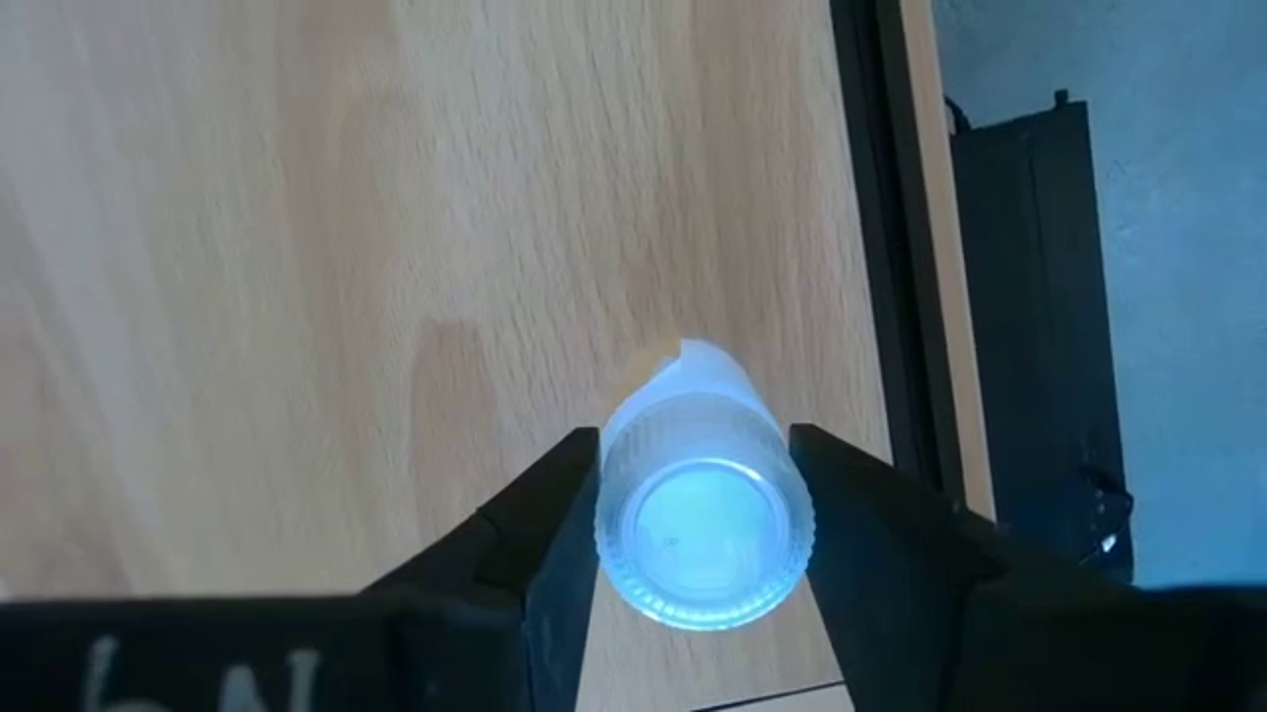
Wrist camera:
Now find how far the paler wooden board at (371,208) is from the small bottle at (705,511). Roughly is fine. Spell it out. One hundred four millimetres.
Would the small bottle make it through a 14 millimetres-wide passage? No.
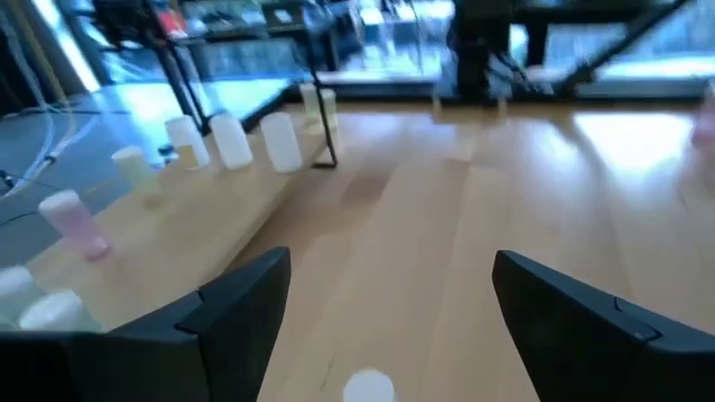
Now find how far the white cap at (375,383) is from the pink bottle at (63,210). Roughly is fine. Spell it out. Two hundred ninety-three millimetres.
